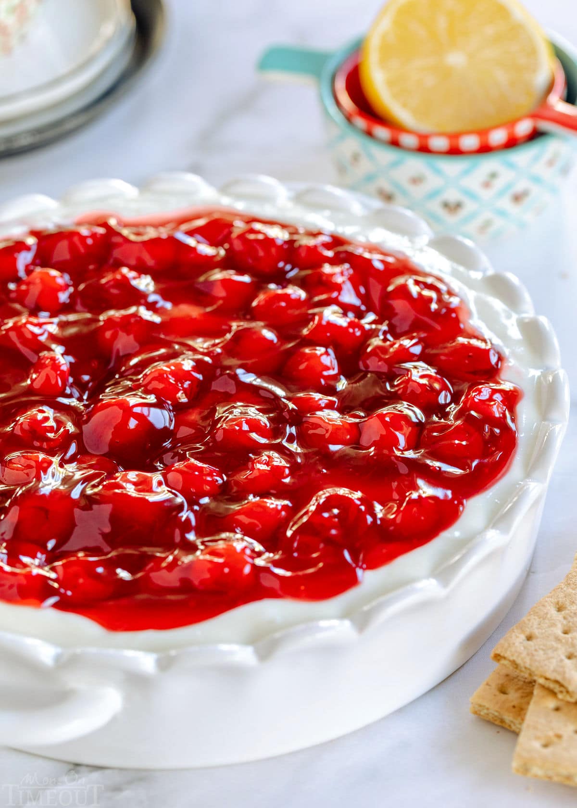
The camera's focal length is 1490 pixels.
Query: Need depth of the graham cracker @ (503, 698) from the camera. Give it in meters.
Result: 0.390
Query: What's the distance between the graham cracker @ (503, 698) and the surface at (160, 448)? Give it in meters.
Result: 0.117
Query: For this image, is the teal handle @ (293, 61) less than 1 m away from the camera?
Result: yes
